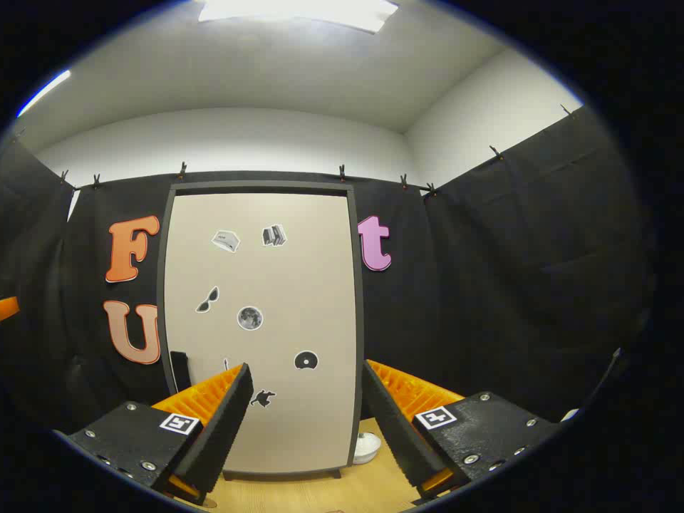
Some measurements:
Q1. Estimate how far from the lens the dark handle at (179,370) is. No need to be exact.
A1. 295 millimetres

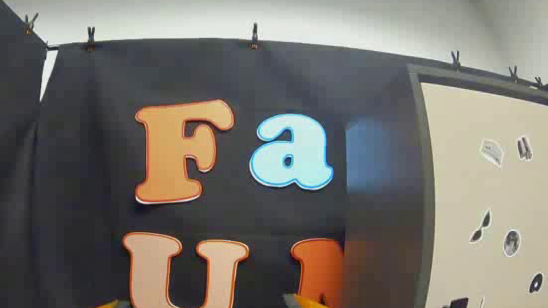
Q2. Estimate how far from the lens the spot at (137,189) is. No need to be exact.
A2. 836 millimetres

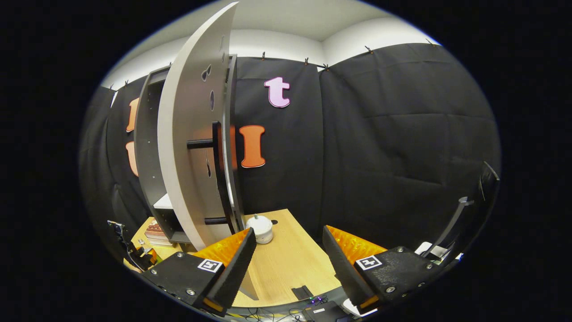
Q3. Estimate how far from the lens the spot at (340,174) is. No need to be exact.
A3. 487 millimetres

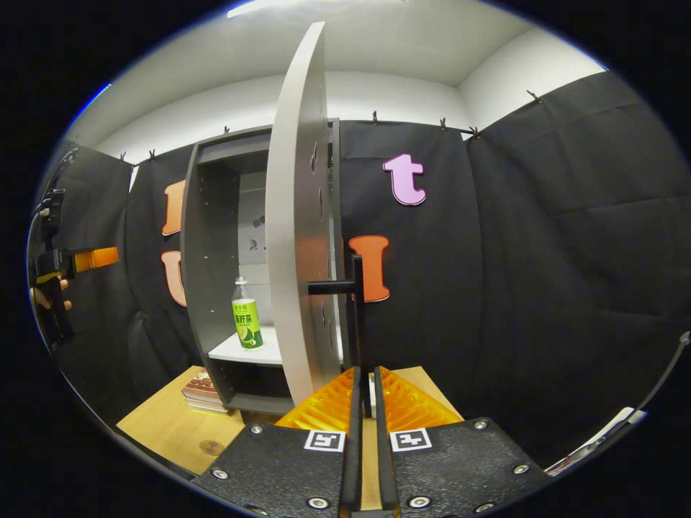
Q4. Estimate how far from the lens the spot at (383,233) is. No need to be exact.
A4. 480 millimetres

